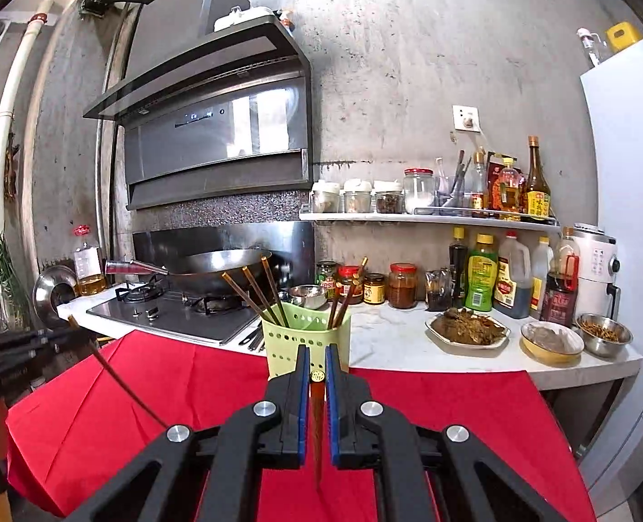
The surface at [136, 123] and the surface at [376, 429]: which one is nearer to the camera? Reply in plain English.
Between the surface at [136, 123] and the surface at [376, 429], the one more in the foreground is the surface at [376, 429].
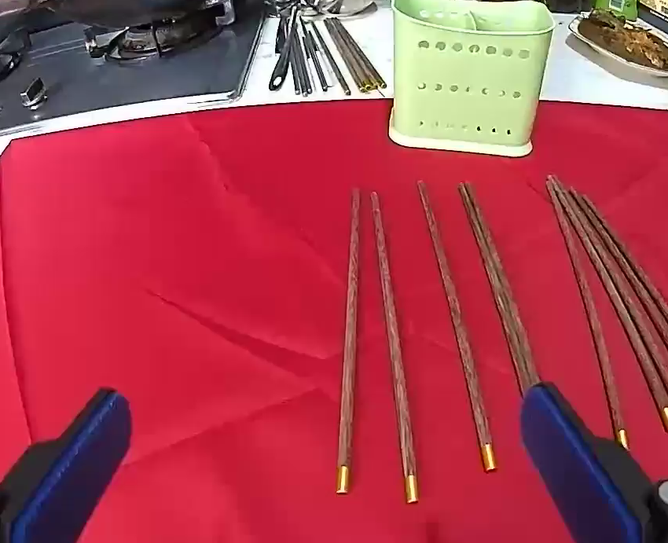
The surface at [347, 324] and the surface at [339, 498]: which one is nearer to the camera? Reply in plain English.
Between the surface at [347, 324] and the surface at [339, 498], the one more in the foreground is the surface at [339, 498].
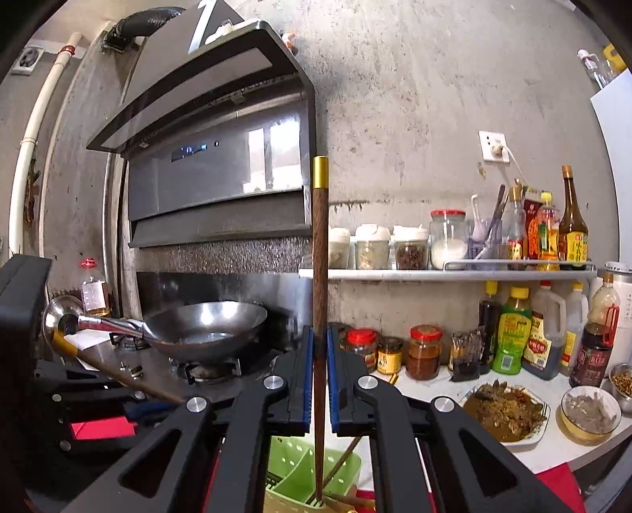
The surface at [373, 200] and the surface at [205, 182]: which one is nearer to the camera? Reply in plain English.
Between the surface at [373, 200] and the surface at [205, 182], the one more in the foreground is the surface at [373, 200].
